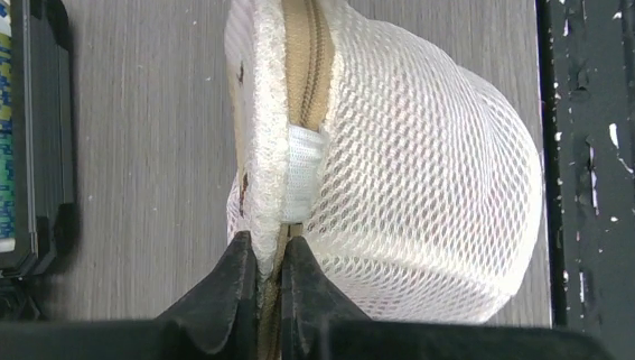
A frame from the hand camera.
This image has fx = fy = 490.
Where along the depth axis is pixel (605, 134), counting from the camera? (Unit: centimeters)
About 29.6 cm.
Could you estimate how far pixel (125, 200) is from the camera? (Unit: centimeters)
About 33.6 cm.
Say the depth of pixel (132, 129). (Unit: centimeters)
About 34.3 cm.
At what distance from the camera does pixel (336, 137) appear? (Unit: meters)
About 0.147 m.
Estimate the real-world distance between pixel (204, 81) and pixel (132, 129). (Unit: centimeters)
About 6.4 cm.
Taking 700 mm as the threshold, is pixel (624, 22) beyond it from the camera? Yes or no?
No.
